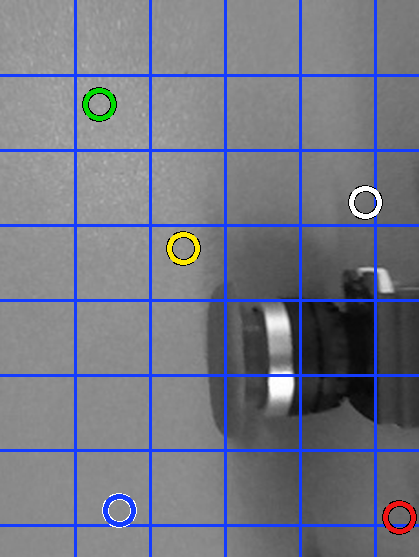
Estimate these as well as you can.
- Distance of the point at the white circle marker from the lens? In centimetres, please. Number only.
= 19.6
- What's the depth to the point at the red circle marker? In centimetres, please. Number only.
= 19.9
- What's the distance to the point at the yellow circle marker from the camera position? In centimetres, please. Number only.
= 19.4
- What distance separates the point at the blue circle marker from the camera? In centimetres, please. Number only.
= 19.6
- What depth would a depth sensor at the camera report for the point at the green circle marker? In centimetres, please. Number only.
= 19.2
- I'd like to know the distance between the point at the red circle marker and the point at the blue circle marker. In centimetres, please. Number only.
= 7.9
